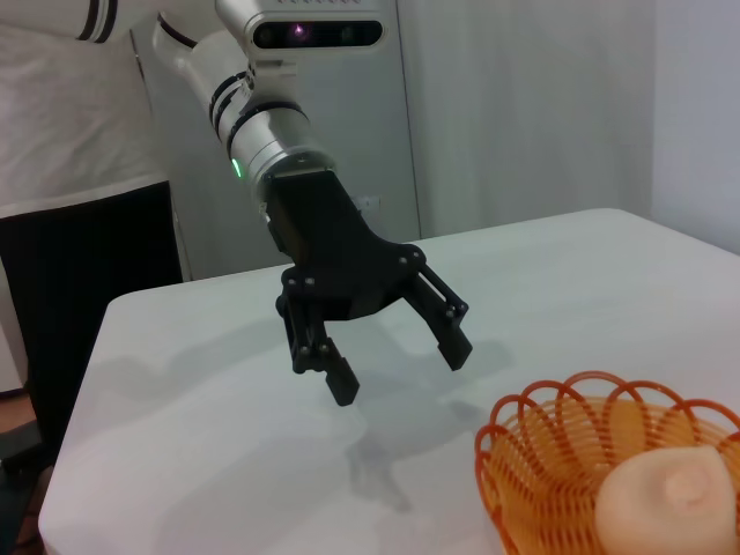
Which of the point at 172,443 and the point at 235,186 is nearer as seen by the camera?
the point at 172,443

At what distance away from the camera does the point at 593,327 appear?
56.6 cm

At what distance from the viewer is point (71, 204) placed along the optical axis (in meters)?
0.981

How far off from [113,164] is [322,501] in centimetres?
78.0

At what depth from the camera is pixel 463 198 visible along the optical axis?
5.234 ft

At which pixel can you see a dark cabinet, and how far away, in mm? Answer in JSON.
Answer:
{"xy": [104, 289], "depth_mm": 1043}

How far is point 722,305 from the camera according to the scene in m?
0.585

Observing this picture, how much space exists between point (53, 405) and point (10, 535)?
1.412 feet

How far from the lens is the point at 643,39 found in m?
0.888

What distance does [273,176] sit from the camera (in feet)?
1.338

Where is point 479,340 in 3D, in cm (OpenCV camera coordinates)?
(8.2, 4.9, 56.4)

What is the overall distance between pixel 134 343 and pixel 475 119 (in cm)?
99.7

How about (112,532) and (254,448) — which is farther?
(254,448)

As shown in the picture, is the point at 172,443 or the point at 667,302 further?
the point at 667,302

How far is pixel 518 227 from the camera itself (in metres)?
0.834

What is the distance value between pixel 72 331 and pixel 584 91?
0.829 metres

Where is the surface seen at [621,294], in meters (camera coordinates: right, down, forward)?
(0.215, 0.013, 0.623)

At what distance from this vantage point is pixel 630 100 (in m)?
0.942
